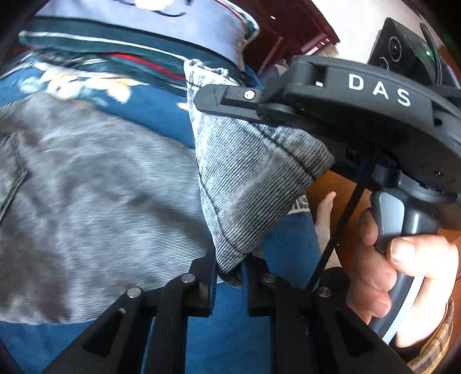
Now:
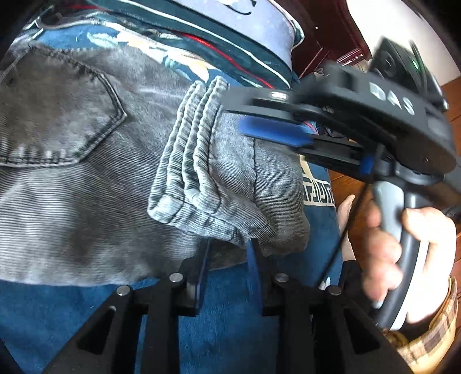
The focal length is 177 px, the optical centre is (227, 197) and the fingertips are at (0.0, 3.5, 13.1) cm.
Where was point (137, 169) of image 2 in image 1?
[36, 225]
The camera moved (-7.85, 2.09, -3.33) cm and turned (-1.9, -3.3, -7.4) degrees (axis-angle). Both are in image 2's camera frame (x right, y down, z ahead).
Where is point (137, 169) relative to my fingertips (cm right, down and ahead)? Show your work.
Match in image 1: (36, 225)
Lens distortion: too large to triangulate
Estimated depth ≈ 11.5 cm
Right of the camera ≈ -6.5 cm
Down from the camera ≈ -2.0 cm
From the fingertips = (right, down, depth) − fingertips = (-6.5, -2.0, 11.5) − (0.0, 3.5, 13.1) = (-6.5, -5.5, -1.6) cm
Would closing now pinch that exact spot? no
